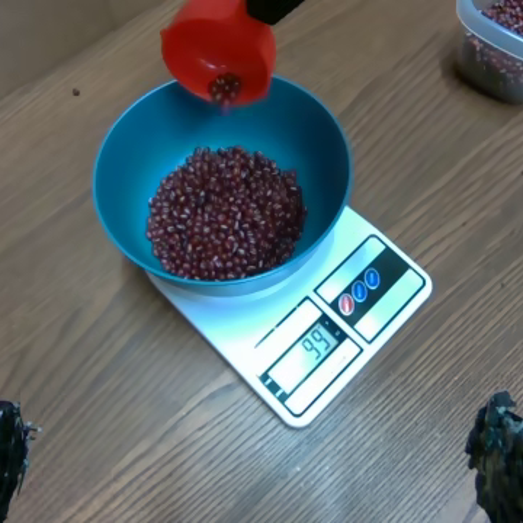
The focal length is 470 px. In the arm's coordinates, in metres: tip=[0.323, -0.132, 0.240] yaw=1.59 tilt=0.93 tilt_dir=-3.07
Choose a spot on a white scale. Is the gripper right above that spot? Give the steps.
White scale: pixel (297, 333)
Spot straight below the gripper: (276, 479)
Offset right in the image ≈ 0.016 m
Offset up in the image ≈ 0.095 m
Image right, in the arm's axes = (cos(yaw), sin(yaw)) = (cos(1.59), sin(1.59)) = (-0.019, 1.000)
Image up, in the arm's axes = (-sin(yaw), cos(yaw)) = (-1.000, -0.019)
Move = offset right × image right + offset up × image up = 0.016 × (-0.019, 1.000) + 0.095 × (-1.000, -0.019) = (-0.095, 0.014) m
Goal = tip + move = (0.323, -0.132) + (-0.095, 0.014) = (0.228, -0.118) m
Length of the move = √((-0.095)² + 0.014²) = 0.096 m
Lined up (within 0.02 m)? 0.096 ≥ 0.02, so no
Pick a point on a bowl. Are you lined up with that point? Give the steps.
Bowl: pixel (284, 125)
Spot straight below the gripper: (276, 479)
Offset right in the image ≈ 0.009 m
Offset up in the image ≈ 0.241 m
Image right, in the arm's axes = (cos(yaw), sin(yaw)) = (cos(1.59), sin(1.59)) = (-0.019, 1.000)
Image up, in the arm's axes = (-sin(yaw), cos(yaw)) = (-1.000, -0.019)
Move = offset right × image right + offset up × image up = 0.009 × (-0.019, 1.000) + 0.241 × (-1.000, -0.019) = (-0.241, 0.004) m
Goal = tip + move = (0.323, -0.132) + (-0.241, 0.004) = (0.082, -0.128) m
Length of the move = √((-0.241)² + 0.004²) = 0.241 m
Lined up (within 0.02 m)? 0.241 ≥ 0.02, so no
